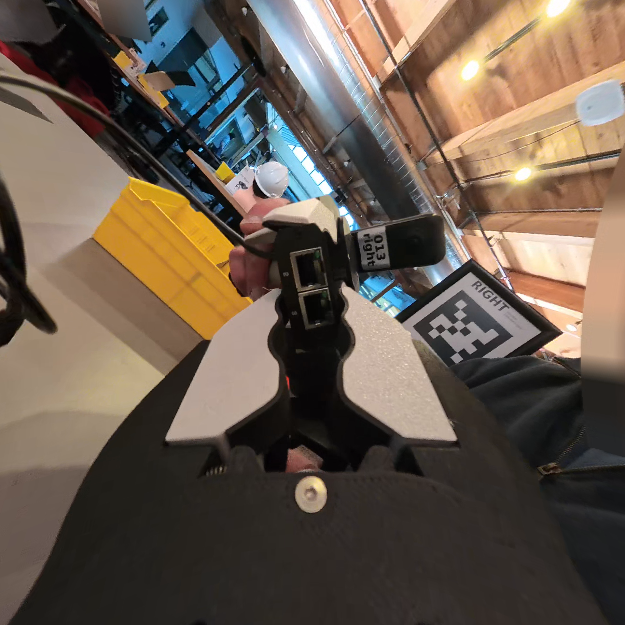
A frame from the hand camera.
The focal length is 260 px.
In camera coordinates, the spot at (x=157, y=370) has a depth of 30.0 centimetres.
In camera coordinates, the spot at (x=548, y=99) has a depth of 232.0 centimetres.
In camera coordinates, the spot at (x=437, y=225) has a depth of 22.0 centimetres.
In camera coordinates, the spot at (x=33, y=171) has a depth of 36.2 centimetres.
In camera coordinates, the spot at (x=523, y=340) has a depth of 58.0 centimetres.
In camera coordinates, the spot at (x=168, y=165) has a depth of 489.0 centimetres.
